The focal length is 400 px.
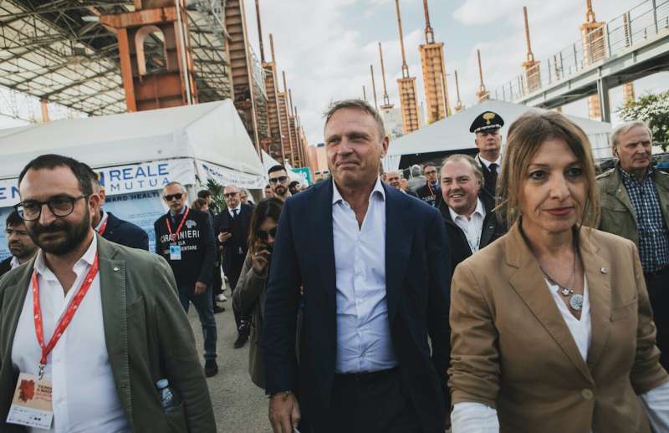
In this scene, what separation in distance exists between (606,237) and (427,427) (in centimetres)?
105

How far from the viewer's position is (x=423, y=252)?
1.86 m

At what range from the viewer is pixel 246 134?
43.0ft

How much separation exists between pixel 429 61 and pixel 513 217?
57.0 metres

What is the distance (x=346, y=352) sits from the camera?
179 centimetres

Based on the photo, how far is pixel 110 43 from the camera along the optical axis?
24.7 m

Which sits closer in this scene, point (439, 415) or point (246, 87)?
point (439, 415)

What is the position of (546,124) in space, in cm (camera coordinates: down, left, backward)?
(-31, -72, -136)

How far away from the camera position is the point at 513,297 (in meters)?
1.32

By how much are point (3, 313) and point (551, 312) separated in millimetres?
2132

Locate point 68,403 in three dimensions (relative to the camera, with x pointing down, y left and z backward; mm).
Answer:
(737, 1051, -1591)

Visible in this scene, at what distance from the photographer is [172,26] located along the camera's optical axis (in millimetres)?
12633

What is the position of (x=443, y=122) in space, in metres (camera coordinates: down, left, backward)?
(-2.82, -3.28, -12.10)

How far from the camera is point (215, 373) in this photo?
15.1 feet

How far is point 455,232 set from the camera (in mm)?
3107

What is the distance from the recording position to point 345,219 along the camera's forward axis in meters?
1.91

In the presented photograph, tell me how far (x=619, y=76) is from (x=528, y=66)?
37.2m

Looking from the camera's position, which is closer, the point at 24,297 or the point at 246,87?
the point at 24,297

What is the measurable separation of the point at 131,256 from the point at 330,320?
0.96 m

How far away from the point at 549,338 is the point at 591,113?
61070mm

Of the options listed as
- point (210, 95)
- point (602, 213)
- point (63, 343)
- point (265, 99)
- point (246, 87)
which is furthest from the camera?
point (210, 95)

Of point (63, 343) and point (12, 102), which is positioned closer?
point (63, 343)

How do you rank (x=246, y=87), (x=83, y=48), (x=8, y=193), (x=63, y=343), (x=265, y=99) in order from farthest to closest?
(x=265, y=99) → (x=83, y=48) → (x=246, y=87) → (x=8, y=193) → (x=63, y=343)
